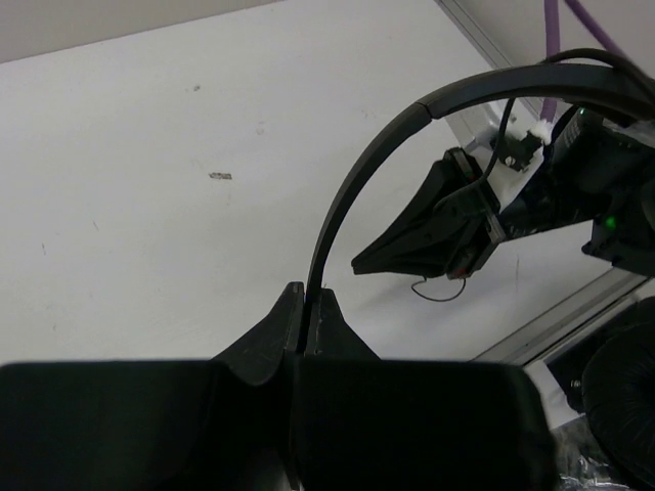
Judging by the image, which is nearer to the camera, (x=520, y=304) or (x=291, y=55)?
(x=520, y=304)

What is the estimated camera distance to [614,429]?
142 millimetres

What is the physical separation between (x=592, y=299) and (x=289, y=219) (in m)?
0.458

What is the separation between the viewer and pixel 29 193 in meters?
0.516

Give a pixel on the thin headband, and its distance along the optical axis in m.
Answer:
(343, 194), 0.119 m

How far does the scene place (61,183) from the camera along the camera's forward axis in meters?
0.529

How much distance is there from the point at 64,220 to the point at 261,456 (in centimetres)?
55.9

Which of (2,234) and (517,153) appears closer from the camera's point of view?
(517,153)

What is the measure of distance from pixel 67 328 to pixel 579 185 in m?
0.530

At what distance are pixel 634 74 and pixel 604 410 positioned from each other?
0.378ft

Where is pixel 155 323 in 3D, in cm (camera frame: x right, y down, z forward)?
(-20.6, 8.9, 47.8)

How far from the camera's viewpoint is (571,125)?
268 millimetres

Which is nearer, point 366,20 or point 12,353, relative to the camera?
point 12,353

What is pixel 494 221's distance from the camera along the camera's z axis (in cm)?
28.1

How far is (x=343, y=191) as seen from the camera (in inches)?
4.74

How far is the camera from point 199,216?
0.541 metres

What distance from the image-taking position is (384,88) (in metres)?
0.689

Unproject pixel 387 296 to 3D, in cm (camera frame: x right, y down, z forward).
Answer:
(8.0, 6.3, 53.8)
